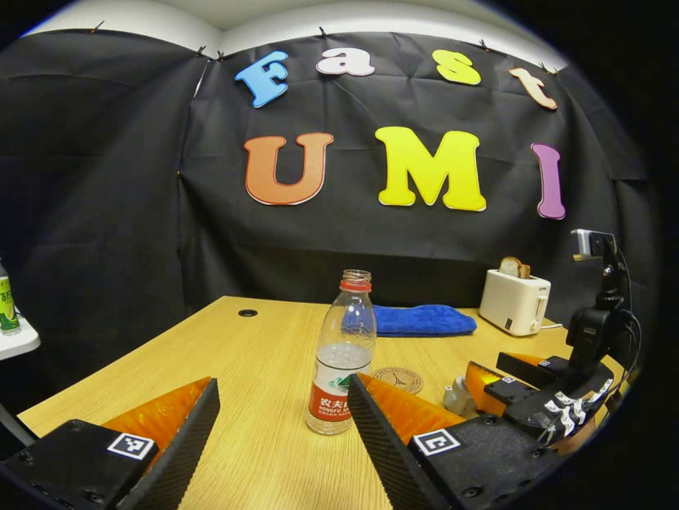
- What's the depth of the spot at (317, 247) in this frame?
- 75.9 centimeters
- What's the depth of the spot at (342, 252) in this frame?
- 75.4 centimeters
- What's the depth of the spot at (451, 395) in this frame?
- 25.4 centimeters
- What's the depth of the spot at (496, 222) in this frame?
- 70.6 centimeters
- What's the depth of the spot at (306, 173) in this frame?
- 76.9 centimeters
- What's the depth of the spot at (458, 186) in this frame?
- 71.2 centimeters
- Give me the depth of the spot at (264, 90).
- 78.8 centimeters
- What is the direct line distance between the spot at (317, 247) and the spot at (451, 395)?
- 58.6 centimeters
